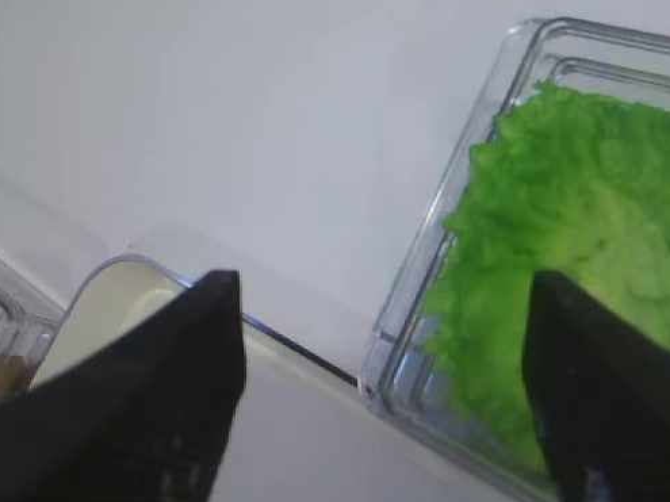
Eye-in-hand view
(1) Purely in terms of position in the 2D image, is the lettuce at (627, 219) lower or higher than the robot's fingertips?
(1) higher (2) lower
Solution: 1
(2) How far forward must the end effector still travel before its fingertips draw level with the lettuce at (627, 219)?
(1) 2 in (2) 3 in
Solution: 2
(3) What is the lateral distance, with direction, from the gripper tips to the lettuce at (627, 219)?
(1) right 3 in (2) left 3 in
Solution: 1
